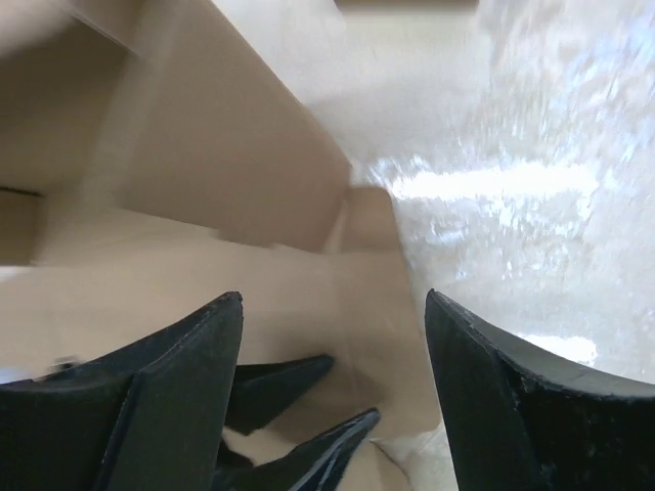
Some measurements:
nearest pick (the spot at pixel (442,224), the spot at pixel (216,338)):
spot at pixel (216,338)
lens-to-spot at pixel (140,164) distance (cm):
11.2
the spot at pixel (456,394) depth (cm):
10.9
distance from camera to the spot at pixel (122,435) (cm):
6.6
the spot at pixel (267,275) camera range (cm):
29.6
camera-to-spot at pixel (73,187) distance (cm):
34.0
Euclidean distance the spot at pixel (140,164) to the spot at pixel (122,435) (cm):
7.4
